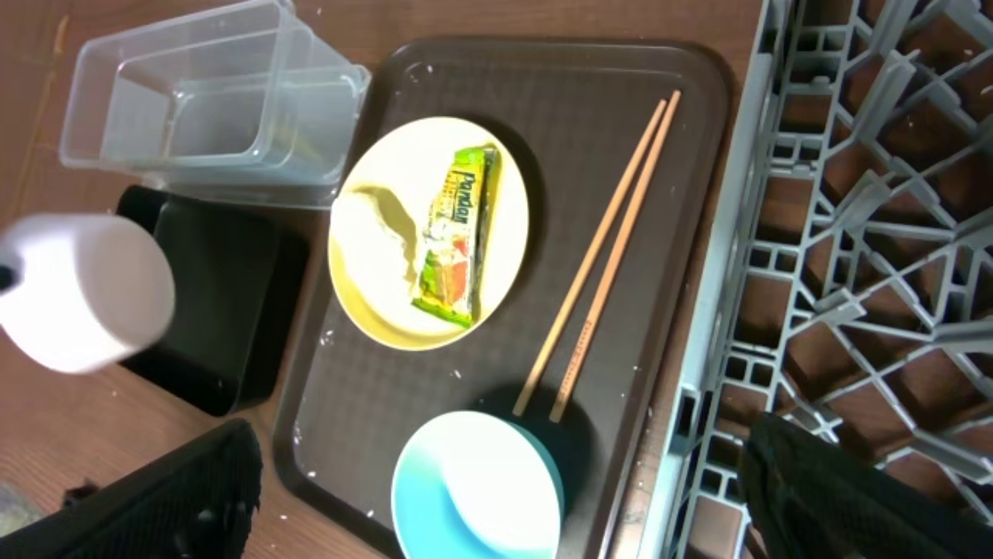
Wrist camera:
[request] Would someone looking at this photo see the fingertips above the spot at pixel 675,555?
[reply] yes
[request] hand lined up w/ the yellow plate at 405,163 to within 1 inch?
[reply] no
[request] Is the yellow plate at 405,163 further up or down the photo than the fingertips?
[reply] up
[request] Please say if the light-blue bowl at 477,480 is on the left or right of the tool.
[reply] left
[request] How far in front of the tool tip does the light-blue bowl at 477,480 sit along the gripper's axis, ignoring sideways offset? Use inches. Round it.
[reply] 8
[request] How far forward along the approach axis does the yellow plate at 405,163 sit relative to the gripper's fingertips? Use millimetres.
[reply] 357
